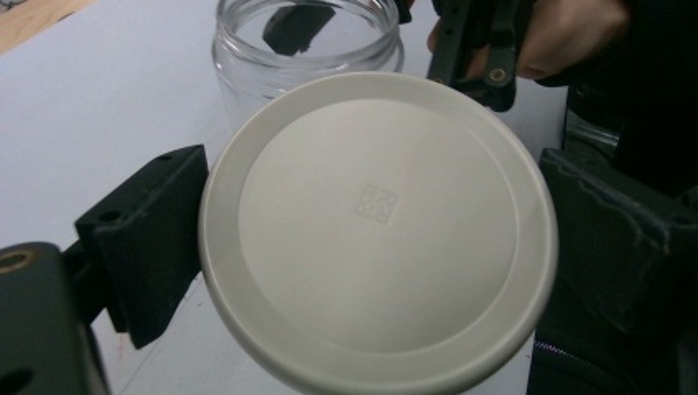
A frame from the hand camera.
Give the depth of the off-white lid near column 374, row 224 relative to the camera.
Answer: It's 8.0 cm away.
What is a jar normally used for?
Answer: It is normally used for storing food or other small items.
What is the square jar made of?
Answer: The jar is round, and looks like clear glass or plastic.
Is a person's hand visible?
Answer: Yes, part of a hand is visible at the top right.
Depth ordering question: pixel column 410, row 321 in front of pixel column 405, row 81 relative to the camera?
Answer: yes
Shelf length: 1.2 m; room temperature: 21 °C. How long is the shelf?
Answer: The shelf is 1.2 m long.
